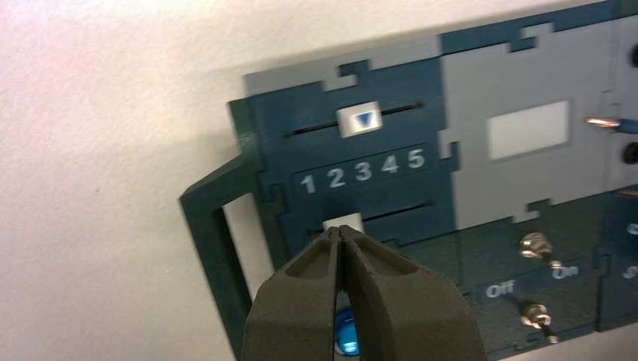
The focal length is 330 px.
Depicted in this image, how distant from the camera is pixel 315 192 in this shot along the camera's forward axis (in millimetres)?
173

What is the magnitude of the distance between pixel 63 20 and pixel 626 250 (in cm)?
39.7

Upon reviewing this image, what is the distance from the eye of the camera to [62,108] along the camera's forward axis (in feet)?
0.729

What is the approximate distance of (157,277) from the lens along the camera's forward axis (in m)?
0.264

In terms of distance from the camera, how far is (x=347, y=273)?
0.122m

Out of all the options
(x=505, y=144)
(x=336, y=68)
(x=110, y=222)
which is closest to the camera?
(x=336, y=68)

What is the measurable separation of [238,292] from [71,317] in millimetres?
182

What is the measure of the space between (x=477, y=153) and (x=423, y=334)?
138 mm

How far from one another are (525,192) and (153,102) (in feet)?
0.819

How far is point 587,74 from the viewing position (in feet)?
0.581

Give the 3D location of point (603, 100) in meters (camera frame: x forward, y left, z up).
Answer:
(0.182, -0.161, 0.047)

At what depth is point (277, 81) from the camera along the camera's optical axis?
0.510 feet

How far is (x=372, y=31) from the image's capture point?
23.7 centimetres

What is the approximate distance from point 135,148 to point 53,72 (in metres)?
0.069

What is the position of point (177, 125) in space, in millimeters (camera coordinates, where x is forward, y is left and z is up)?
(235, 102, 42)

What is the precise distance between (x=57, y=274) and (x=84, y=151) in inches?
4.05

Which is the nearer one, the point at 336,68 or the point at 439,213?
the point at 336,68

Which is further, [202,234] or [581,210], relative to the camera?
[581,210]

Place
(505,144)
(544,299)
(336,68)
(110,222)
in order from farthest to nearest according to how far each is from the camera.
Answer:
(110,222) > (544,299) > (505,144) > (336,68)

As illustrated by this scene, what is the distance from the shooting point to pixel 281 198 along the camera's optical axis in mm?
171

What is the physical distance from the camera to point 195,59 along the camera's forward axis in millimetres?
225

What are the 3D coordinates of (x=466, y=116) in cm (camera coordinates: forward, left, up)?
(17.4, -8.0, 3.6)

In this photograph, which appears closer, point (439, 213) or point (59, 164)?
point (439, 213)
